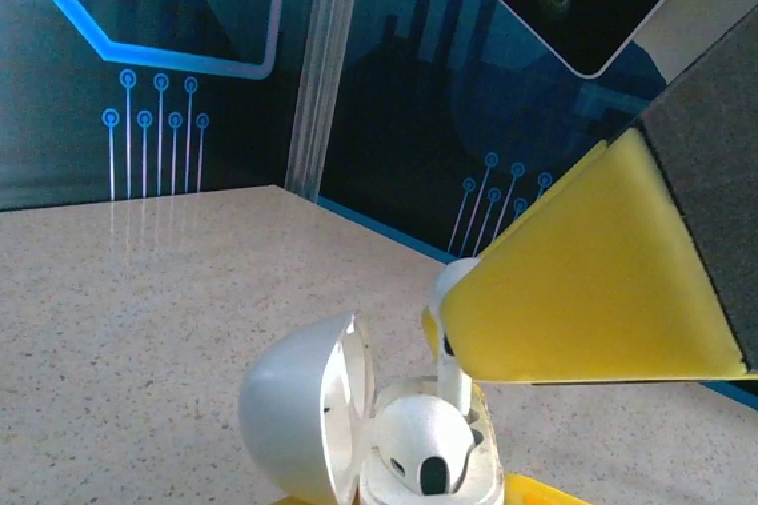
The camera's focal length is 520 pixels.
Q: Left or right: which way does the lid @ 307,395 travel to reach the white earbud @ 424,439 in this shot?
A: Right.
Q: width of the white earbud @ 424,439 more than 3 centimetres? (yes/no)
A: No.
